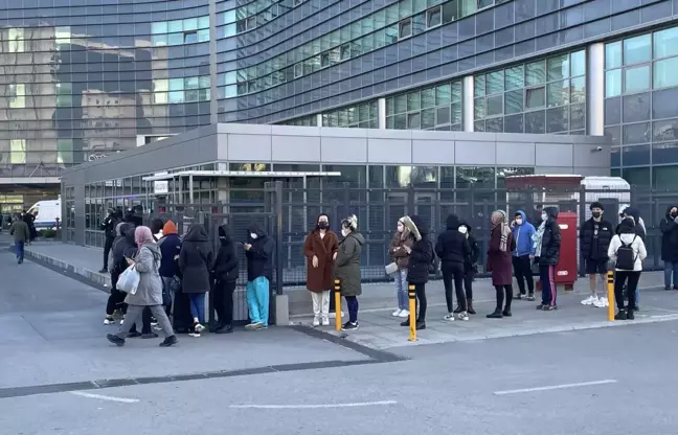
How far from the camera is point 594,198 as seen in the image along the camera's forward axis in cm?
1816

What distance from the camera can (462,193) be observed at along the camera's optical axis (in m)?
16.7

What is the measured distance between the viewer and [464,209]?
55.0ft

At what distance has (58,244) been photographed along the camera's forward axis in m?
40.8

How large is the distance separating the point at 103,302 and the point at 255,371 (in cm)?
745

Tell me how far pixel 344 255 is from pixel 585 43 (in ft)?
61.2

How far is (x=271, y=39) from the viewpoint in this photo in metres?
49.4

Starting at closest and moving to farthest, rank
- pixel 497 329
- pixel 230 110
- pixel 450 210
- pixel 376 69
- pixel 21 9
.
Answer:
1. pixel 497 329
2. pixel 450 210
3. pixel 376 69
4. pixel 230 110
5. pixel 21 9

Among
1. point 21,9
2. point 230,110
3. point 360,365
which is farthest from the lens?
point 21,9

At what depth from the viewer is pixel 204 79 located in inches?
2537

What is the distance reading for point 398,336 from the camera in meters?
11.8

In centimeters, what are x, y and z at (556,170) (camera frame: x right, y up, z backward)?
(725, 156, -2617)

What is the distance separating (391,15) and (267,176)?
63.5 ft

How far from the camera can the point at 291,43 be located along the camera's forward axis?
1821 inches

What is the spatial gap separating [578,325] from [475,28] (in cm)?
2165

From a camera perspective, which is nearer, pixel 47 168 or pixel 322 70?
pixel 322 70

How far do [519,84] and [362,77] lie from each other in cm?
1072

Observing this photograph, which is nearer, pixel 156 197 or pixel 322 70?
pixel 156 197

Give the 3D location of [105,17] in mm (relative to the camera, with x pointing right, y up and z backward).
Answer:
(-20260, 17359, -67875)

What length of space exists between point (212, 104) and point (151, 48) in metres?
22.3

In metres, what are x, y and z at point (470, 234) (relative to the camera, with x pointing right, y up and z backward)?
(2.27, -0.30, -13.54)

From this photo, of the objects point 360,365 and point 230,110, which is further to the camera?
point 230,110

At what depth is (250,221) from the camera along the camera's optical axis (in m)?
12.6
